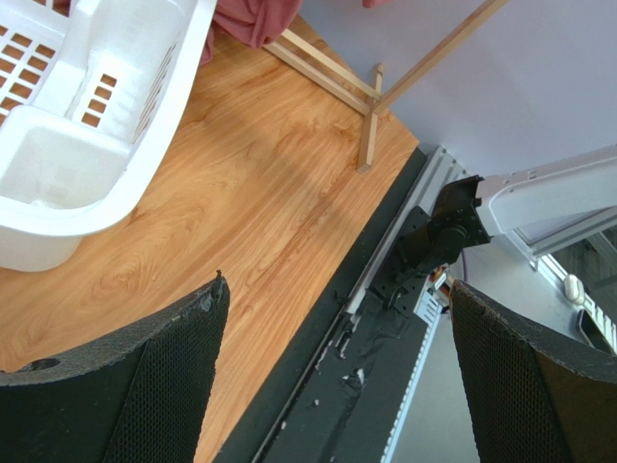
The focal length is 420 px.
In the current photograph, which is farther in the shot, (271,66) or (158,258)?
(271,66)

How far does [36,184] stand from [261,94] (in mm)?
333

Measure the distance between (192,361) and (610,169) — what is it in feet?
1.432

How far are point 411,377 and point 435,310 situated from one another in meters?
0.116

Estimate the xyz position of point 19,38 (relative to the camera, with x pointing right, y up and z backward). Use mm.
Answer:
(-281, 189, -429)

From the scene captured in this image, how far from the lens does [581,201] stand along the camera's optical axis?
0.417 meters

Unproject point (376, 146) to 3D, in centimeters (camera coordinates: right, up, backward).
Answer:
(11.4, 14.1, -69.4)

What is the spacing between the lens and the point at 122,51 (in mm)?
466

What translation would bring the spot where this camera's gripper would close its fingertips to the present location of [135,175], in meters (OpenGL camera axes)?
(-0.122, 0.056, -0.129)

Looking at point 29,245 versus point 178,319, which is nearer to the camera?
point 178,319

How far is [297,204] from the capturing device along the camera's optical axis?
54.3cm

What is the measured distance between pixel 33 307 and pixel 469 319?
1.140 feet

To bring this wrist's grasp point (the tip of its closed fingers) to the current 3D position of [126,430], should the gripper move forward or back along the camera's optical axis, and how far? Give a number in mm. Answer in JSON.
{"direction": "back", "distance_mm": 66}

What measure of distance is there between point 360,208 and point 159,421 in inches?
20.77

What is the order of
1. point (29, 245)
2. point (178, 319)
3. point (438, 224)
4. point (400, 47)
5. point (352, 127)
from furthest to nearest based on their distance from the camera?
point (400, 47) > point (352, 127) > point (438, 224) > point (29, 245) > point (178, 319)

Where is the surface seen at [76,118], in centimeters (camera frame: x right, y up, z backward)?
(-22.6, 11.0, -42.4)

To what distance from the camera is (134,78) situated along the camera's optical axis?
47.8 centimetres

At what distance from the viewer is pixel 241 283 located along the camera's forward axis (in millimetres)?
451

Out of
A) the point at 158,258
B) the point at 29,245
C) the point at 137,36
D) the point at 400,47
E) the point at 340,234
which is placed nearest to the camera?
the point at 29,245

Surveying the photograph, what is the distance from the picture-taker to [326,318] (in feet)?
1.620

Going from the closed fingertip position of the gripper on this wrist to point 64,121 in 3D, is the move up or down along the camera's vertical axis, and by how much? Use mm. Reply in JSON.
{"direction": "up", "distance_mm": 99}

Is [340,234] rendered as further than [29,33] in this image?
Yes

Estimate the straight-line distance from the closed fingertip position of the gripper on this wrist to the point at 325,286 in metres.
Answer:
0.370

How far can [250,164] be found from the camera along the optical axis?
52.9 cm

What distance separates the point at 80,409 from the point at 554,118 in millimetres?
800

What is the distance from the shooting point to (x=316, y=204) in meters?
0.562

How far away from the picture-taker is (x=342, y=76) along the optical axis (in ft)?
2.202
